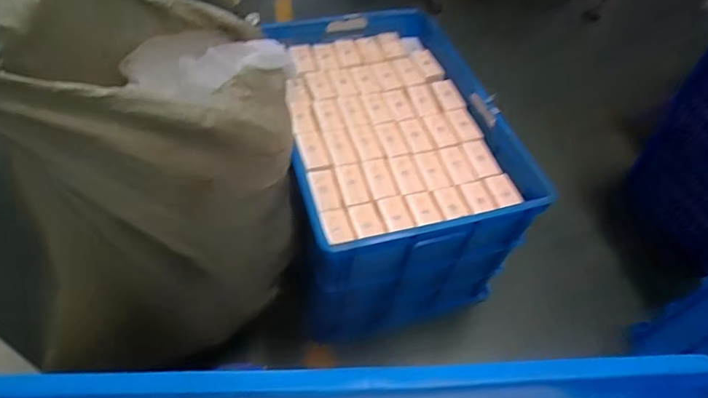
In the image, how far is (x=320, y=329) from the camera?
4.144ft

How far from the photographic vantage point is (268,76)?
1004 mm

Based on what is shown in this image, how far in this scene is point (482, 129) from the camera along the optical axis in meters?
1.27

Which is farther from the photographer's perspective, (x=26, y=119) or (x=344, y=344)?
(x=344, y=344)

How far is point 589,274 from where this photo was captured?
1.62 m

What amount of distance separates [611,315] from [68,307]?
1.52 m

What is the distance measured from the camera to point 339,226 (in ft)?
3.38

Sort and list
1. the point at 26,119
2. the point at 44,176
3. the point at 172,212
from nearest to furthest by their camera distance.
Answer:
the point at 26,119, the point at 44,176, the point at 172,212

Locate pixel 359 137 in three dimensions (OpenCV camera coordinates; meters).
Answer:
(0.014, -0.157, 1.244)

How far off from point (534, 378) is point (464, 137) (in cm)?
86.6

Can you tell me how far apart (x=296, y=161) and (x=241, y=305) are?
0.36 m

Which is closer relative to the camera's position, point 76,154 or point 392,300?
point 76,154

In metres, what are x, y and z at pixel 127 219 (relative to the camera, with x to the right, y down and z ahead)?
(-0.348, 0.031, 0.746)

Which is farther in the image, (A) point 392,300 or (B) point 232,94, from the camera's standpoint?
(A) point 392,300

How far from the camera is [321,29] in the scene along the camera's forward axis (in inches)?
57.40

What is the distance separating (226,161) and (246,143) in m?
0.05

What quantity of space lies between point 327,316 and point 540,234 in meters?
0.86

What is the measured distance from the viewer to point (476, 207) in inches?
44.39

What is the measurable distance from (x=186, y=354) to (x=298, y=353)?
0.29 metres

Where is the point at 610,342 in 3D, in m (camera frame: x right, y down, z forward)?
(0.796, 0.446, 1.512)

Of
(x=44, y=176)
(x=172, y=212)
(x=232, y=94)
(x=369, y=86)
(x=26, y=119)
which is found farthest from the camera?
(x=369, y=86)

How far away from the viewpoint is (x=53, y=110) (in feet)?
1.91

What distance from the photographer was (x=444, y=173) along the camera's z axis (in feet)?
3.90
